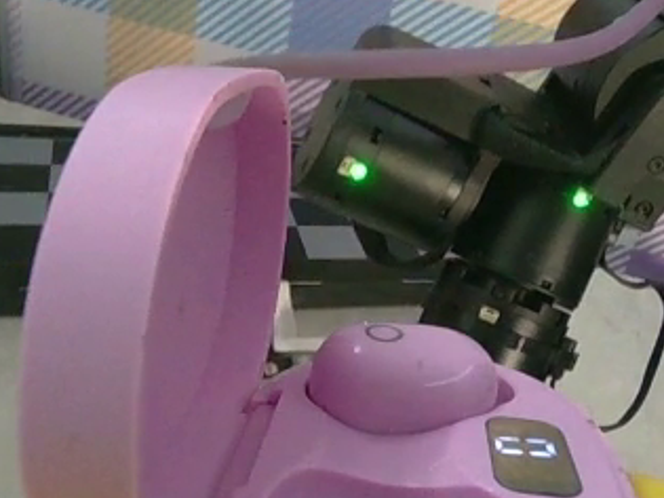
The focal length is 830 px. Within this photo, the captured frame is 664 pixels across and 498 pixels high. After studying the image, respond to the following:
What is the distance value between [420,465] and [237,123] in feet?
0.129

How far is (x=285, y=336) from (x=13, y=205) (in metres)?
0.191

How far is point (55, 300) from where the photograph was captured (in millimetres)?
55

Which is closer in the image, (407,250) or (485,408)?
(485,408)

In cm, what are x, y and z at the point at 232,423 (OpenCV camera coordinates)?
(-1.0, 1.7, 8.5)

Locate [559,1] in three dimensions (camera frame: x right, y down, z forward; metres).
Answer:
(0.188, -0.205, 0.662)

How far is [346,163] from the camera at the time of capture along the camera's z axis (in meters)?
0.285

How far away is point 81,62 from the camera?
2.694ft

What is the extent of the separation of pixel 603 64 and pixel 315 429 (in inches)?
8.68

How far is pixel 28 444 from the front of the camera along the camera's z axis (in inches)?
2.28

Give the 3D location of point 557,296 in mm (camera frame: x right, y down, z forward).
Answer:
(84, 18, 303)

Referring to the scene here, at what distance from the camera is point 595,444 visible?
82mm

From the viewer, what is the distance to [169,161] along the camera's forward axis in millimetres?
54

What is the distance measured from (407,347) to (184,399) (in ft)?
0.077

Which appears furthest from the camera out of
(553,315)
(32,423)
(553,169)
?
(553,315)

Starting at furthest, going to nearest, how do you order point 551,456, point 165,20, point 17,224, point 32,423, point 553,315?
point 165,20 > point 17,224 > point 553,315 > point 551,456 > point 32,423

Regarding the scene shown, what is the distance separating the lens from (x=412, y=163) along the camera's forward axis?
11.30 inches

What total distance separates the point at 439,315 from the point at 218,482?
0.811ft

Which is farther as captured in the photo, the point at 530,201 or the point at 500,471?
the point at 530,201

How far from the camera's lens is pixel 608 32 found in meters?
0.264

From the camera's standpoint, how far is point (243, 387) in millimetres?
91

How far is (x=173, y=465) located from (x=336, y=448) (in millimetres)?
15

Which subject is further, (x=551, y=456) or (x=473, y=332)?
(x=473, y=332)
